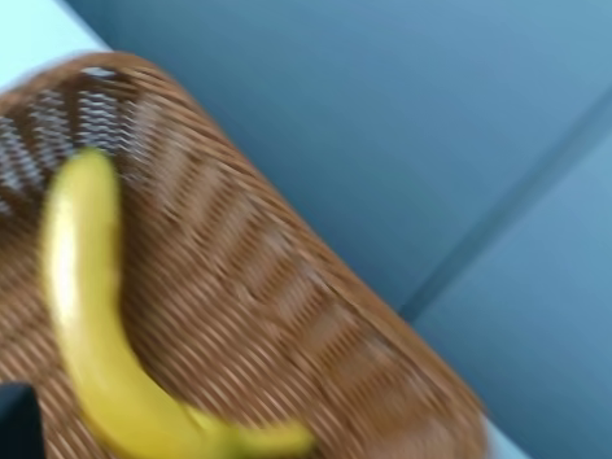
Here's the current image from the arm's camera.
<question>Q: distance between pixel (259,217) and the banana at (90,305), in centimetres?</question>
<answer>8.9 centimetres.</answer>
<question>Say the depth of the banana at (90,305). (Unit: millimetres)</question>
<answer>366 millimetres.</answer>
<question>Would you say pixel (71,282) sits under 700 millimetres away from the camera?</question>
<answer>Yes.</answer>
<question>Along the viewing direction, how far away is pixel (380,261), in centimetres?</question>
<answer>63.2 centimetres.</answer>
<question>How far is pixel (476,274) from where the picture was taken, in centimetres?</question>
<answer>54.8 centimetres.</answer>
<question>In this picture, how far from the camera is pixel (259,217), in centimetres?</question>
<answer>37.9 centimetres.</answer>
